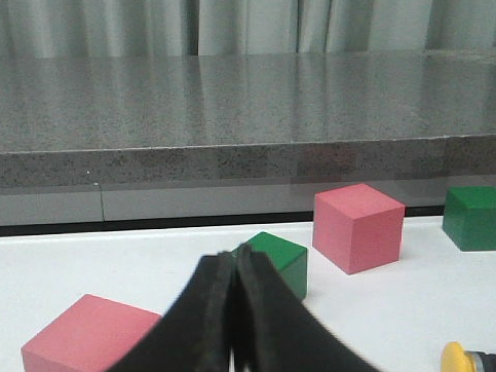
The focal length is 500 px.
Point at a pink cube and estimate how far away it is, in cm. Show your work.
Pixel: (358, 220)
Endpoints: (313, 229), (402, 229)
Span in pixels = 402 - 313 = 89 px
True span ≈ 8.3 cm
Distance from the camera = focal length × true span / span in pixels = 500 × 8.3 / 89 = 46.6 cm
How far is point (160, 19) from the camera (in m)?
1.122
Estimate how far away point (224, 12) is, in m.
1.126
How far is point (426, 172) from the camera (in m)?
0.551
